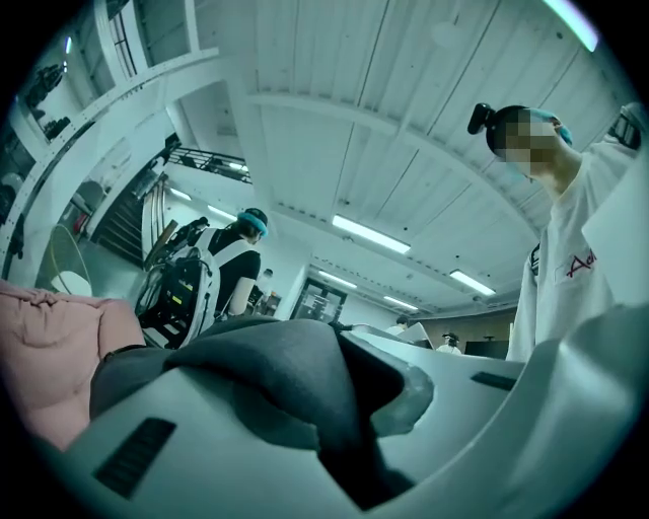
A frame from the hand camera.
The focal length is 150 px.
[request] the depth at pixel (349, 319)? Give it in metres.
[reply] About 4.808 metres.
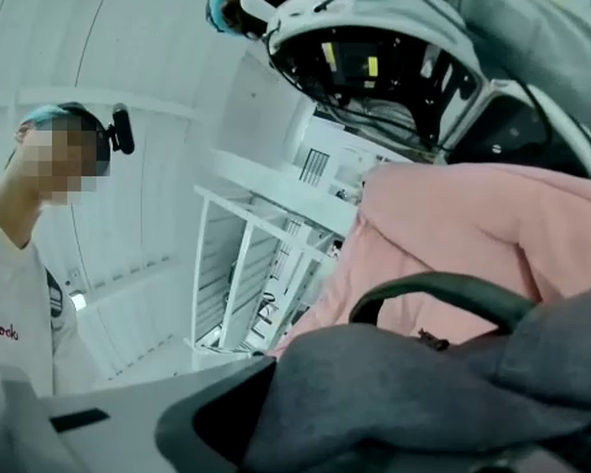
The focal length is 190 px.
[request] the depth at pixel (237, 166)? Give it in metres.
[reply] About 1.747 metres.
